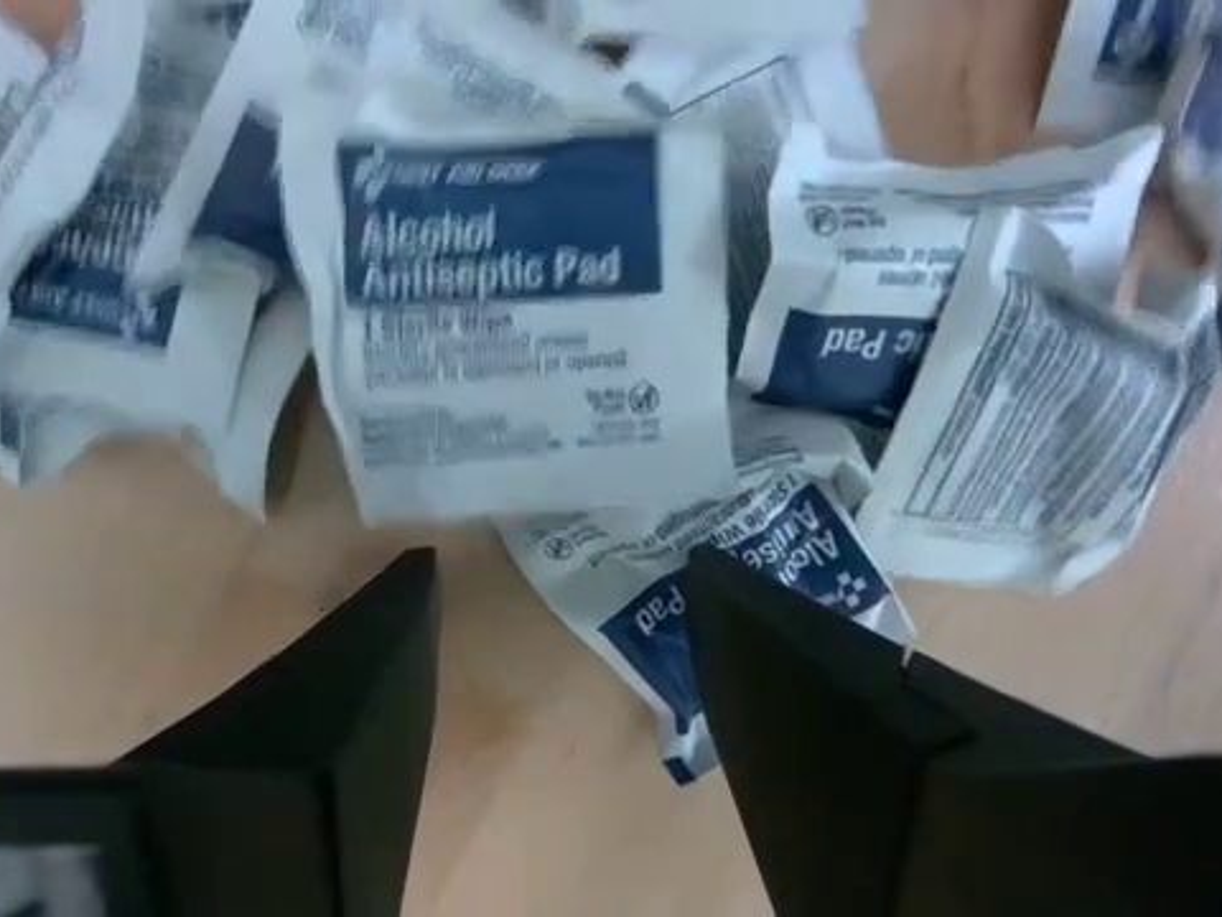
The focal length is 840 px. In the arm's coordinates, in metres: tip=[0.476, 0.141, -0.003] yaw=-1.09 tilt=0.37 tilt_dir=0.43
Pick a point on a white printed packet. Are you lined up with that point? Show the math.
White printed packet: pixel (1062, 385)
Going straight down, the gripper lands at: (580, 601)
Offset right in the image ≈ 0.057 m
Offset up in the image ≈ 0.028 m
Image right, in the arm's axes = (cos(yaw), sin(yaw)) = (cos(-1.09), sin(-1.09)) = (0.462, -0.887)
Image up, in the arm's axes = (-sin(yaw), cos(yaw)) = (0.887, 0.462)
Move = offset right * image right + offset up * image up = 0.057 * (0.462, -0.887) + 0.028 * (0.887, 0.462) = (0.051, -0.038) m
Target = tip + move = (0.476, 0.141) + (0.051, -0.038) = (0.527, 0.103) m
Length of the move = sqrt(0.051^2 + (-0.038)^2) = 0.064 m
Lined up (within 0.02 m)? 0.064 >= 0.02, so no
